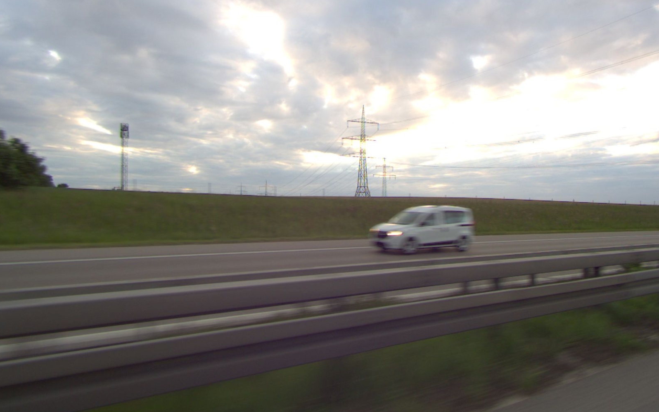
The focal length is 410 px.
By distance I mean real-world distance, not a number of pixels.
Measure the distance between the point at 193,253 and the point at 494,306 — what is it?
11932 mm

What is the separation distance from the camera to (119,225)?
19941 mm

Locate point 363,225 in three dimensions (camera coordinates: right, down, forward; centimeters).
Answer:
(218, 119, 2580)

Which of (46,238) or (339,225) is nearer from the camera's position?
(46,238)

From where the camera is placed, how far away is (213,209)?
24.1m

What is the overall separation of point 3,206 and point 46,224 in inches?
142

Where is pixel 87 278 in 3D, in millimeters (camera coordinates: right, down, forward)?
(-5561, 1587, 9420)

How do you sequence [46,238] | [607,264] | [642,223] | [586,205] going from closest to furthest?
[607,264] → [46,238] → [642,223] → [586,205]

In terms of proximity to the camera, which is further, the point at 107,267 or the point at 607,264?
the point at 107,267

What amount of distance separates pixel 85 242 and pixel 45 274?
7.37 m

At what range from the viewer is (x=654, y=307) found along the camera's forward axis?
5.90 meters

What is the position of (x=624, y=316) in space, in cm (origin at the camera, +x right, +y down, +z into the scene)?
(395, 142, 537)

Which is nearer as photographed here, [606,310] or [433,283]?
[433,283]

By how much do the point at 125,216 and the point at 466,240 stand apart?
16743 millimetres

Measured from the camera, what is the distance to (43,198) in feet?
72.7

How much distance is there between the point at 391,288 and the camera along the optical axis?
3428 mm

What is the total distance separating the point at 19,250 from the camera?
13750 millimetres

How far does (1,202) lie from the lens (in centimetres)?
2039

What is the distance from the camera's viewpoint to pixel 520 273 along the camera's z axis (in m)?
4.37

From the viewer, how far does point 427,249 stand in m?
16.6

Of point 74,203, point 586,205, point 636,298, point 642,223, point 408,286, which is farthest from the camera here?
point 586,205

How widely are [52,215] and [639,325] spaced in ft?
74.8

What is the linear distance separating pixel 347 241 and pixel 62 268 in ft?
37.9
